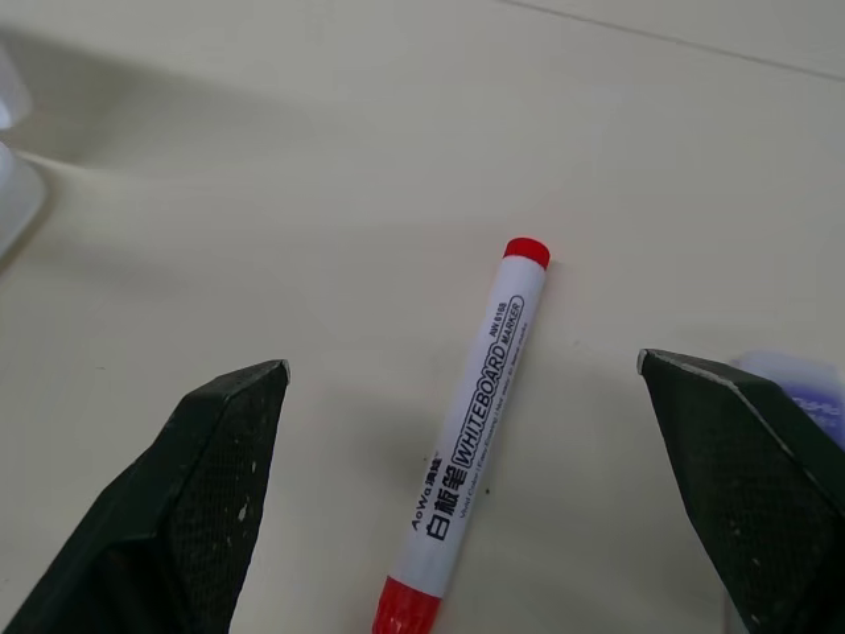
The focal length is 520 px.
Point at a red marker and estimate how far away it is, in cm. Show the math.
Location: (415, 588)
Endpoints: (441, 432), (488, 449)
Apparent span = sqrt((488 - 441)^2 + (449 - 432)^2) = 50 px
Physical span ≈ 1.3 cm
Depth = focal length * physical span / apparent span = 520 * 1.3 / 50 = 13.5 cm
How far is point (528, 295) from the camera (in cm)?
14.9
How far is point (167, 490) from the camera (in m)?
0.060
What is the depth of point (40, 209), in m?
0.174
